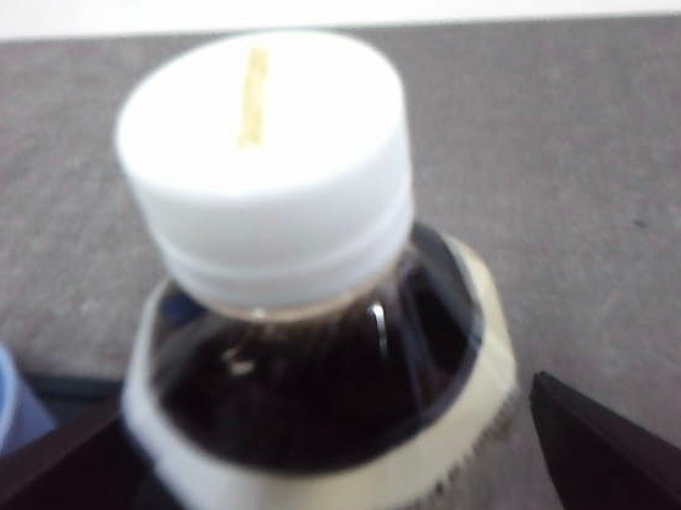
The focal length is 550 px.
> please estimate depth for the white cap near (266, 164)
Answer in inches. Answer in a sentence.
From where the picture was taken, the white cap near (266, 164) is about 2.2 in away.
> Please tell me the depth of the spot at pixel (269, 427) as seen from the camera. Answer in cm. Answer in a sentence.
The range from the camera to the spot at pixel (269, 427) is 6.9 cm.
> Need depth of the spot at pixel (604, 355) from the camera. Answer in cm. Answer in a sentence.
The distance between the lens and the spot at pixel (604, 355) is 26.5 cm.
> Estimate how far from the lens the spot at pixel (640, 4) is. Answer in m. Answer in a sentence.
The depth of the spot at pixel (640, 4) is 0.496 m.
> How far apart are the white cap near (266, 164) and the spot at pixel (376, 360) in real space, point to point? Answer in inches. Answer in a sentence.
The white cap near (266, 164) and the spot at pixel (376, 360) sit about 1.1 in from each other.
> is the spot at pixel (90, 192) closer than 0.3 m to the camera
No
